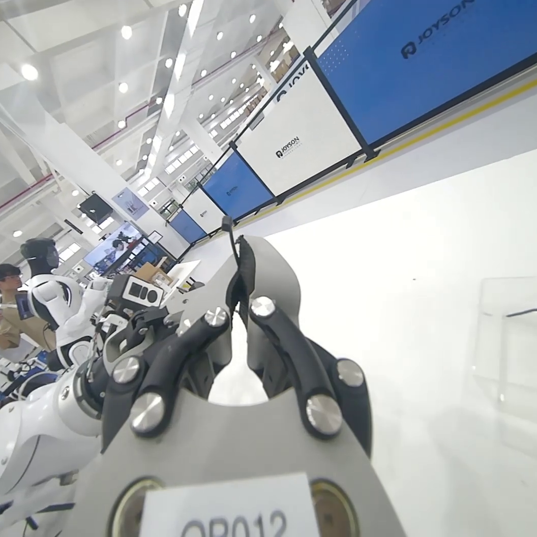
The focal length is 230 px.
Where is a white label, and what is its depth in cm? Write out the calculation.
Location: (261, 506)
Edge pixels: (144, 505), (312, 505)
Span in pixels = 312 - 144 = 168 px
Physical span ≈ 3.2 cm
Depth = focal length * physical span / span in pixels = 230 * 3.2 / 168 = 4.4 cm
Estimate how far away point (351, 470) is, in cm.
4.9
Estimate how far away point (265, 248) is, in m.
0.115
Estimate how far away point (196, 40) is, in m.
4.349
